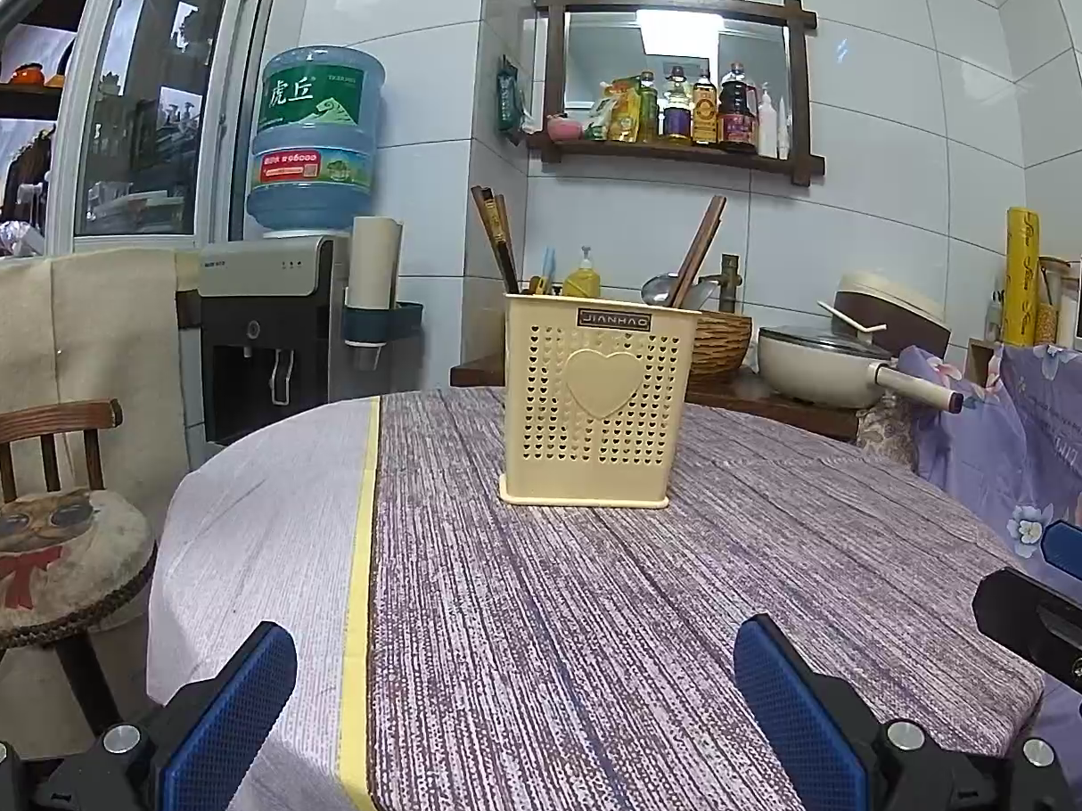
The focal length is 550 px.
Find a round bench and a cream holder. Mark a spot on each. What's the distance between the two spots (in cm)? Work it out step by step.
Round bench: pixel (603, 627), depth ~ 26.5 cm
Cream holder: pixel (596, 402), depth ~ 38.8 cm
Difference in the image plane ~ 12.8 cm
Depth difference = 38.8 - 26.5 = 12.3 cm
Distance = sqrt(difference in the image plane**2 + depth difference**2) = sqrt(12.8**2 + 12.3**2) = 17.8 cm
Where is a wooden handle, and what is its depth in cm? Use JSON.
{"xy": [699, 250], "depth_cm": 40.9}
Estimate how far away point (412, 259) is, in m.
1.087
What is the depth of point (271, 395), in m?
0.975
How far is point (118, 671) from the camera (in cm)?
68.4
